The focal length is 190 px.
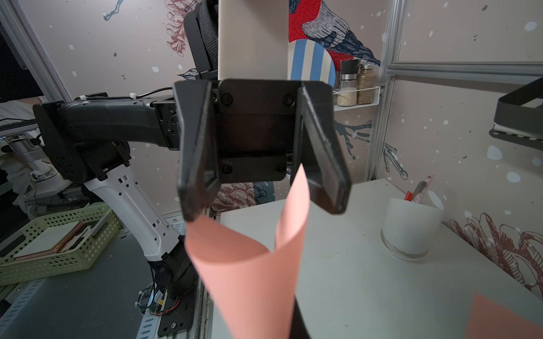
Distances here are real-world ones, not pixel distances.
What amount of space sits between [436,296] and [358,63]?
1.971 feet

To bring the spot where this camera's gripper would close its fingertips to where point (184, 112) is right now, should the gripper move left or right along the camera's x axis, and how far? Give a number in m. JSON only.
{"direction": "left", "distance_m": 0.043}

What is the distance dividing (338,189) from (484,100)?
25.52 inches

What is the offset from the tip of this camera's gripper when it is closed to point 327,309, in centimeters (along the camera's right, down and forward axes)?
(12.4, 24.8, 33.4)

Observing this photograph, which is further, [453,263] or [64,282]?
[64,282]

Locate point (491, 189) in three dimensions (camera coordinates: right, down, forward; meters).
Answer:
(0.559, 0.053, 0.484)

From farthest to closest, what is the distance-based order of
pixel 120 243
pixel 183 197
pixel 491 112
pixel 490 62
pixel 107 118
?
pixel 120 243, pixel 491 112, pixel 490 62, pixel 107 118, pixel 183 197

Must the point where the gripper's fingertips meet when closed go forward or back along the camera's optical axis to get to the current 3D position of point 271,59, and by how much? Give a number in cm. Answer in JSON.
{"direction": "forward", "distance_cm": 3.6}

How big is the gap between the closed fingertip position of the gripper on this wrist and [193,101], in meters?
0.09

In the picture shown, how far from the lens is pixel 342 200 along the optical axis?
75mm

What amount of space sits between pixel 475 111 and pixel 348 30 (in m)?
0.42

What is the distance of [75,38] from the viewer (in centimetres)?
49.2

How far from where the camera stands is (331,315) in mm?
420

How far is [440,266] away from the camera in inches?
19.10

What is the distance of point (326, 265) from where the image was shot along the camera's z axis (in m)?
0.52

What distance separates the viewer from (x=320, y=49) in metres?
0.63

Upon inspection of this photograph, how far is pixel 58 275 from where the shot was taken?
0.57 meters

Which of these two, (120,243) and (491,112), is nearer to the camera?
(491,112)

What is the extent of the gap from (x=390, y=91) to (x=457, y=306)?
0.62 m

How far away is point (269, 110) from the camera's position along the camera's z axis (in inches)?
5.17

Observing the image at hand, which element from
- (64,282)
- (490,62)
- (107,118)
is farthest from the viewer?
(64,282)

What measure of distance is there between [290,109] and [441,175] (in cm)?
69.9

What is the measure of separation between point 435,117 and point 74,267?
1.17m

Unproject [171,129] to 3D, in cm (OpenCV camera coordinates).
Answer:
(-12.7, -4.5, 23.9)

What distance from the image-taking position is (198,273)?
0.52m

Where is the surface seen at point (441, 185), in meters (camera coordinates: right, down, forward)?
(0.537, 0.052, 0.604)

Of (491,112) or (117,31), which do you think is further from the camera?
(117,31)
